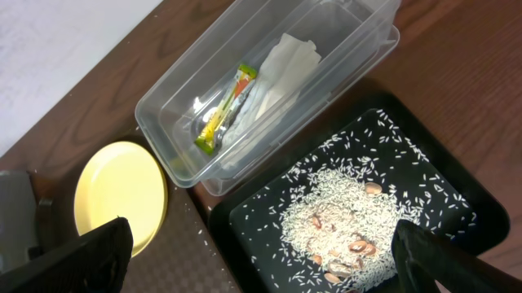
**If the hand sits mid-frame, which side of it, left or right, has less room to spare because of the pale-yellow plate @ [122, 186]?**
Left

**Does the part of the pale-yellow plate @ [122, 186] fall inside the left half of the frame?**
Yes

